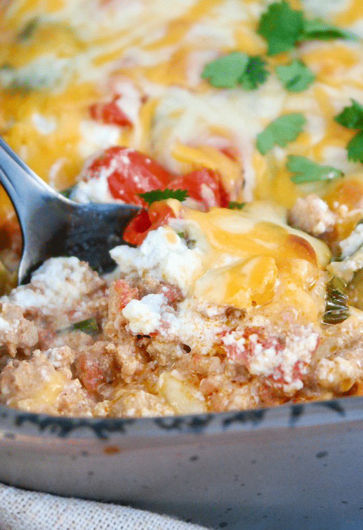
Determine the physical width of the ground meat at <311, 215>.
-> 14 mm.
Determine the physical width of the diced tomato at <127, 173>.
-> 18 mm.
what length is the white cheese at <162, 258>
-> 26 mm.
The fresh herb garnish at <236, 71> — real length?
Options: 24 mm | 13 mm
-> 24 mm
From the image, estimate how long the diced tomato at <127, 173> really is.
Options: 56 mm | 80 mm | 39 mm | 27 mm
-> 27 mm
